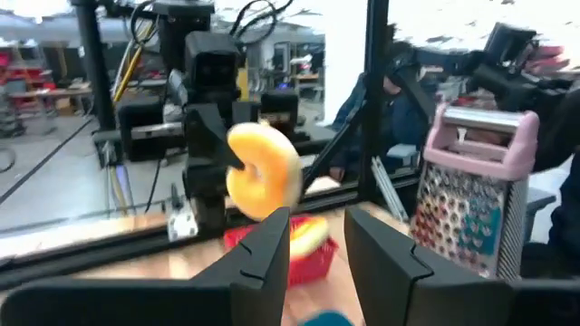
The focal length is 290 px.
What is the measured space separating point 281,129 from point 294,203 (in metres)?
0.139

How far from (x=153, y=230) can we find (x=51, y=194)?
2.885 meters

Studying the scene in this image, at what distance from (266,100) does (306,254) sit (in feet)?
0.732

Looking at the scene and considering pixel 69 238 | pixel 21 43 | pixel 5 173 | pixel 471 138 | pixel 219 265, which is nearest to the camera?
pixel 219 265

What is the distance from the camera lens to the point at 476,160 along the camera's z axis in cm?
34.2

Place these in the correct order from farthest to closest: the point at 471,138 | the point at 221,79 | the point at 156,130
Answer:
1. the point at 471,138
2. the point at 221,79
3. the point at 156,130

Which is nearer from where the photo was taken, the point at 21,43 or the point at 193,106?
the point at 193,106

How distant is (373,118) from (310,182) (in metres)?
0.195

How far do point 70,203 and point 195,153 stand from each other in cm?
287.7

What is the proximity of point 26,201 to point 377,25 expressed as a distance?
3.222 m

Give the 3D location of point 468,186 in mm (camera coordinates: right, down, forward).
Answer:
(214, 25, 354)

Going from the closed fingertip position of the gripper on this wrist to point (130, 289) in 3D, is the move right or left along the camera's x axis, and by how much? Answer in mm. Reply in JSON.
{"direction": "left", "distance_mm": 30}

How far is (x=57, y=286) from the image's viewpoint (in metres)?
0.035

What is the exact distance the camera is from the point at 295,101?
34.1 centimetres

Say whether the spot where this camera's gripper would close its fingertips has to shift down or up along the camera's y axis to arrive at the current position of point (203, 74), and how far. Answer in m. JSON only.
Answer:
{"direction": "up", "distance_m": 0.110}

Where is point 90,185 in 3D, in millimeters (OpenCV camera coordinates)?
(-2000, 192, 2875)

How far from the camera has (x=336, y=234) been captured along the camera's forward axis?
57.3cm

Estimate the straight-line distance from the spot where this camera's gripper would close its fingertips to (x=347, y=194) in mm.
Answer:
611

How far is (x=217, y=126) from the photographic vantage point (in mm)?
275

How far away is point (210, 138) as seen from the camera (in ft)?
0.898

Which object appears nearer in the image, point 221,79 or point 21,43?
point 221,79

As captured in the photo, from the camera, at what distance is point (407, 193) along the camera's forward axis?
66.9 centimetres

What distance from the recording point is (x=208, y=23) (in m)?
0.326

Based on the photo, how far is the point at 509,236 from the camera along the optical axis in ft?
1.142

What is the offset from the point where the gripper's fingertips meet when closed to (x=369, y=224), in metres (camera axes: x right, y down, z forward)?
(0.013, -0.001, -0.021)

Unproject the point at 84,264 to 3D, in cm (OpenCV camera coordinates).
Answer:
(-33.8, 16.1, 47.2)

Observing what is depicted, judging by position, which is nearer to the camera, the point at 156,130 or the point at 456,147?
the point at 156,130
